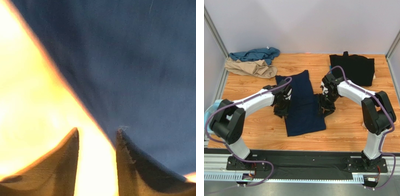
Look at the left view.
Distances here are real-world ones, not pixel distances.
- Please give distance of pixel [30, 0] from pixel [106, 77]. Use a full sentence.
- The Euclidean distance from pixel [30, 0] to pixel [106, 77] measures 65mm.
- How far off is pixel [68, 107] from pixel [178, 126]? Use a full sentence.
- The real-world distance between pixel [178, 126] and pixel [68, 107] is approximately 93mm.
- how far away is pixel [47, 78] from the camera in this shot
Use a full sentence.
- As far as I can tell, pixel [47, 78] is 157mm from the camera.
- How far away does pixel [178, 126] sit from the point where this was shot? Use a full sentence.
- The distance from the camera to pixel [178, 126] is 199mm.
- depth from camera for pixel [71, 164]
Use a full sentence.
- Pixel [71, 164] is at a depth of 97mm.
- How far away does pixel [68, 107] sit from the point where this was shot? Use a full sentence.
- Pixel [68, 107] lies at roughly 174mm from the camera.
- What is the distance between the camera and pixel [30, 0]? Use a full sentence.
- Looking through the camera, pixel [30, 0] is about 126mm away.
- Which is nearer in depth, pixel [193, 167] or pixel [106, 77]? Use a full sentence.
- Of pixel [193, 167] and pixel [106, 77], the camera is closer to pixel [106, 77].
